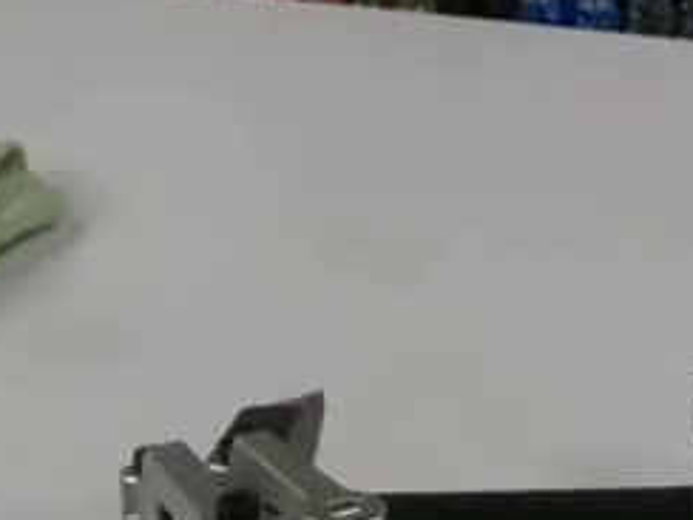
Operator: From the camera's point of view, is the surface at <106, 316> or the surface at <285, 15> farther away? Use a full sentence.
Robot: Of the surface at <285, 15> and the surface at <106, 316>, the one sitting further away is the surface at <285, 15>.
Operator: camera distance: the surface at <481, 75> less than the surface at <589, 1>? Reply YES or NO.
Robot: YES
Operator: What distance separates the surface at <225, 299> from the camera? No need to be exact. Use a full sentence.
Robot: The estimated depth of the surface at <225, 299> from the camera is 38 centimeters.
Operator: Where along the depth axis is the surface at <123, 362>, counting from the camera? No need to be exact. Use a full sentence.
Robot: The surface at <123, 362> has a depth from the camera of 36 centimeters.
